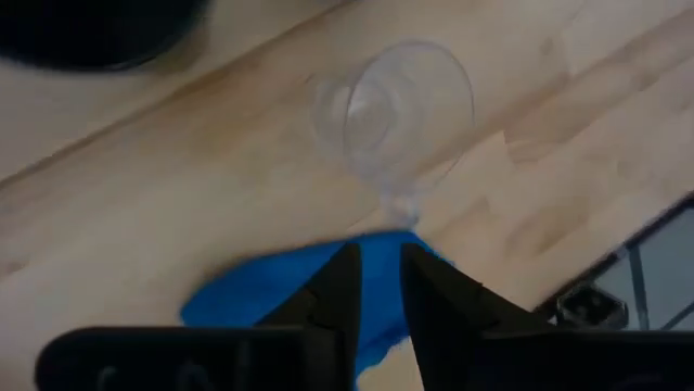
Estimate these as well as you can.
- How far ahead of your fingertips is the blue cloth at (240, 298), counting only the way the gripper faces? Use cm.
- 10.5 centimeters
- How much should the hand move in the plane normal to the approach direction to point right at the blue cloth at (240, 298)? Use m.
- left 0.085 meters, down 0.090 meters
